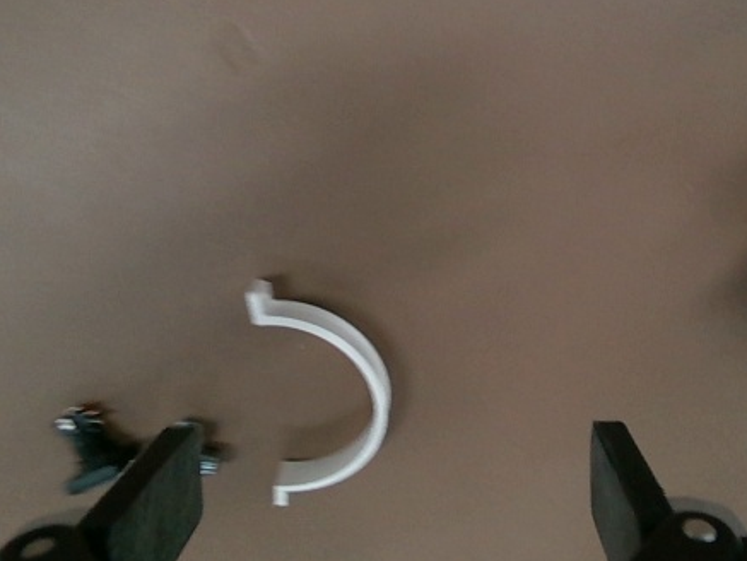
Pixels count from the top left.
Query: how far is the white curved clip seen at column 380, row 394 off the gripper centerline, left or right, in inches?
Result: left by 1.4in
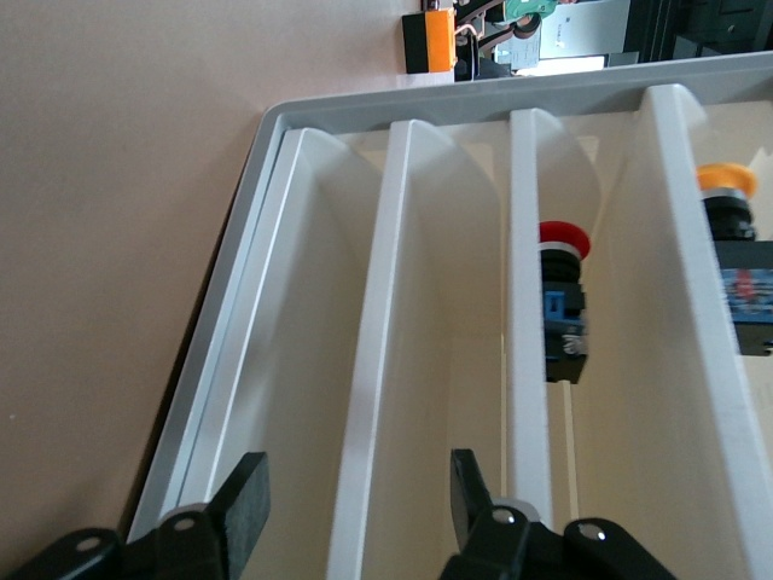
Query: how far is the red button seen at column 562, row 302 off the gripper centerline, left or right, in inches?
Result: right by 3.5in
